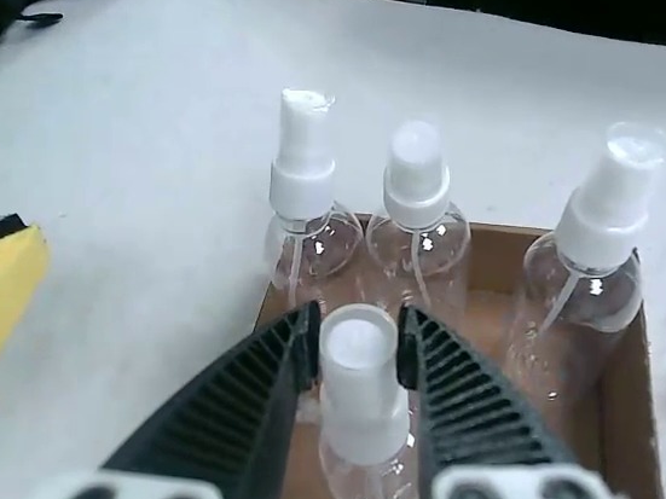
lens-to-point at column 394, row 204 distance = 0.169 meters
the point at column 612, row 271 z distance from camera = 0.169 meters
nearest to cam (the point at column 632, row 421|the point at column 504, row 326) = the point at column 632, row 421
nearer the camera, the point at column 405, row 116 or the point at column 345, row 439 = the point at column 345, row 439
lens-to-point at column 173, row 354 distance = 0.309 meters
